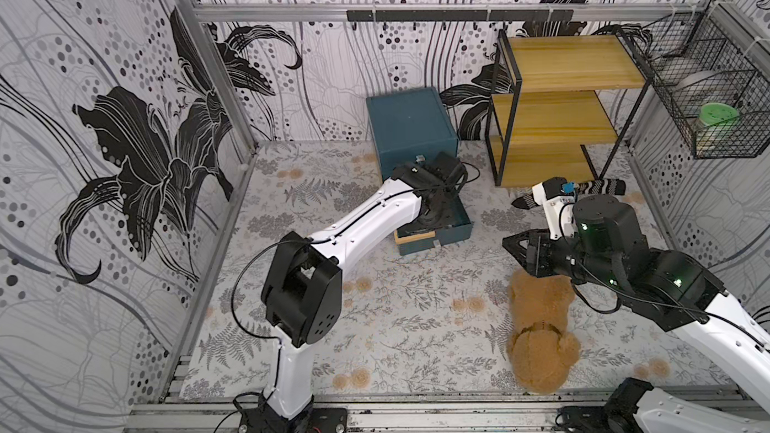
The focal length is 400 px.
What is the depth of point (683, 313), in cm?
43.9
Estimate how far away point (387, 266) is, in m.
0.98
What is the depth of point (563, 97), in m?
1.11
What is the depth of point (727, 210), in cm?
90.3
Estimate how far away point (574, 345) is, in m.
0.74
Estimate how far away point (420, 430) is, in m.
0.77
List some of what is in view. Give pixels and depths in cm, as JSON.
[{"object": "yellow square brooch box", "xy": [402, 235], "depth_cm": 89.7}, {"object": "teal yellow drawer cabinet", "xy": [405, 131], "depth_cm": 95.7}, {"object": "green lidded cup", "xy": [712, 113], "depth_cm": 80.9}, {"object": "wooden black-framed shelf rack", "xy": [538, 128], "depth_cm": 100.4}, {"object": "brown teddy bear plush", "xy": [542, 349], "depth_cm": 75.6}, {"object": "aluminium base rail", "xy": [155, 427], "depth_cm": 77.2}]
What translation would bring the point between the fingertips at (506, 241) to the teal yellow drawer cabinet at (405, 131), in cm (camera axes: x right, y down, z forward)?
-18.3, -22.1, 27.3
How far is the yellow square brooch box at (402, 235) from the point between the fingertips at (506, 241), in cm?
28.3
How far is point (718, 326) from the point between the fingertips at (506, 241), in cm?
31.3
